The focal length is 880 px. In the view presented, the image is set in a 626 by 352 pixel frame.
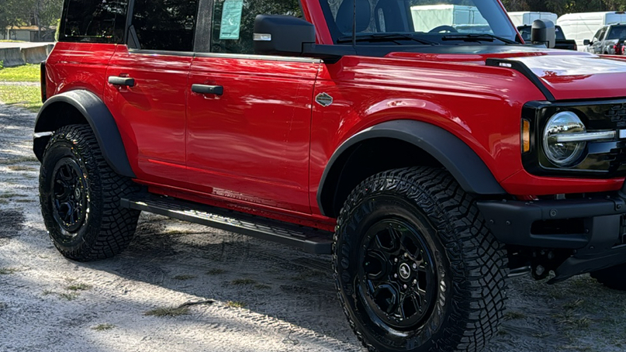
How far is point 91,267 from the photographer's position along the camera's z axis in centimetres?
621

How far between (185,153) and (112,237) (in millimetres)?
985

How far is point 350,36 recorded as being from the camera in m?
4.78

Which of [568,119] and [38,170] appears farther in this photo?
[38,170]

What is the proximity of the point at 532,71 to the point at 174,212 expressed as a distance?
2.59 meters

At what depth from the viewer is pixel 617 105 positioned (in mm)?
3791

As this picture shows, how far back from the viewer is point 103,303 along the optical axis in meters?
5.36

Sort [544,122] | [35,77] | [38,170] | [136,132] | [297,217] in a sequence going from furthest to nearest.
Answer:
[35,77], [38,170], [136,132], [297,217], [544,122]

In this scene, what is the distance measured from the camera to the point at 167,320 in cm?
500

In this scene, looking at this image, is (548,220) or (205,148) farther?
(205,148)

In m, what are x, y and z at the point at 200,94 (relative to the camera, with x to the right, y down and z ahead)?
(-0.66, -0.49, 5.28)

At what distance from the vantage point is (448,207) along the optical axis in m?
3.89

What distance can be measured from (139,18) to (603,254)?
3.59 m

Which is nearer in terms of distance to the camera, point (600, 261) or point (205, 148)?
point (600, 261)

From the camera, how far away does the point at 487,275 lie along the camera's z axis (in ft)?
12.7

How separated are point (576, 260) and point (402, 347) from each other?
91 centimetres

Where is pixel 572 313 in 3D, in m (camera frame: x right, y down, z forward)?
(1.49, 0.80, 4.98)

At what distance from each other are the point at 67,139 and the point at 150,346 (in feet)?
7.13

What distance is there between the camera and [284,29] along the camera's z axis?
435cm

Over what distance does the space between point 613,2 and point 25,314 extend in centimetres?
5734

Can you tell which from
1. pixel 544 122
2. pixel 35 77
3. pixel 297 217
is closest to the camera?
pixel 544 122

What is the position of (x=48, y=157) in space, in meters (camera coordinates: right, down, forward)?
(-1.85, -0.14, 6.47)

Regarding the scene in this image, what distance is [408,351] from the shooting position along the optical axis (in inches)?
162
